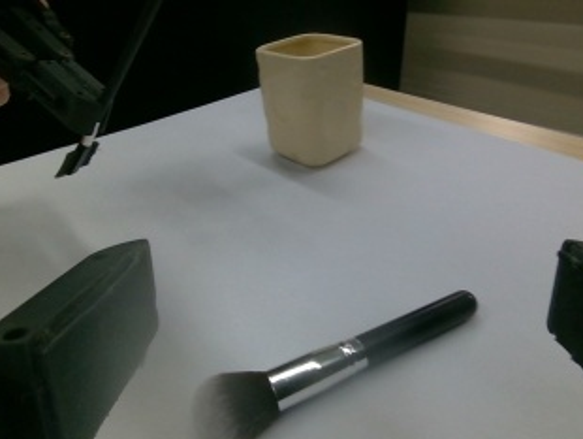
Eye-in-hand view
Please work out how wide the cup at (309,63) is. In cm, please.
approx. 10 cm
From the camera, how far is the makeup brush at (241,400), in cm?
approx. 18 cm
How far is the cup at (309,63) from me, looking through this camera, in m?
approx. 0.35 m
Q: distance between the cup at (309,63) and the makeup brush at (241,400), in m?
approx. 0.27 m
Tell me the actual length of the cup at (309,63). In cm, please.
approx. 14 cm
